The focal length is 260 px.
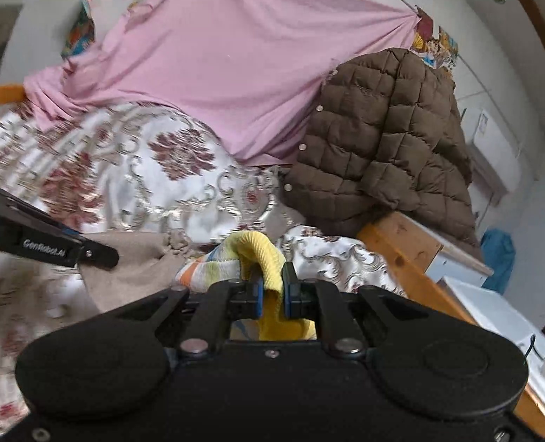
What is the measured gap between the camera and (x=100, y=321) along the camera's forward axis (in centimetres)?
6.1

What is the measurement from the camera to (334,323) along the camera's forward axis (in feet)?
0.225

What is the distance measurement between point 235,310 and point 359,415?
65 millimetres

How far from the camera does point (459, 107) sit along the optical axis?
1.274m

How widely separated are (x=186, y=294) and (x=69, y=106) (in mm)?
864

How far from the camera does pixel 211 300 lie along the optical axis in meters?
0.085

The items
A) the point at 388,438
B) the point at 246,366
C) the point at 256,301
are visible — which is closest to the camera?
the point at 388,438

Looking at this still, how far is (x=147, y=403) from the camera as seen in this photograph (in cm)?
4.0

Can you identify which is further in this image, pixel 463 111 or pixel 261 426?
pixel 463 111

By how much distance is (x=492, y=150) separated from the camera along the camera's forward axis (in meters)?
1.472

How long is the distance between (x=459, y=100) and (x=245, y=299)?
1880 mm

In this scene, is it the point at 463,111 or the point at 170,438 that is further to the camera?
the point at 463,111

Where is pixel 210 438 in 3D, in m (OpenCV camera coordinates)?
(-0.012, 0.039, 0.034)

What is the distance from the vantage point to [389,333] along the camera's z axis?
0.199 ft

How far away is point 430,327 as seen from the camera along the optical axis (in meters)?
0.060

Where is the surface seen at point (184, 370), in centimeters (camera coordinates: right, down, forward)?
(-2.1, 3.4, 5.1)

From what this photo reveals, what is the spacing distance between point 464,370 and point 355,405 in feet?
0.094

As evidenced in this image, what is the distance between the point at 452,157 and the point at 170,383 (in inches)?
38.39

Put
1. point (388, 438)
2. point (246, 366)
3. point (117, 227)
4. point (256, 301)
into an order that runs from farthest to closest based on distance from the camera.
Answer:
point (117, 227) > point (256, 301) > point (246, 366) > point (388, 438)

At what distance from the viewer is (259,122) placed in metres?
0.965

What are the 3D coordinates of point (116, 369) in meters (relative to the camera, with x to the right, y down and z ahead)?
(-0.036, 0.034, 0.045)

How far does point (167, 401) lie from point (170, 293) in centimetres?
4.9

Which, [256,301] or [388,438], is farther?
[256,301]
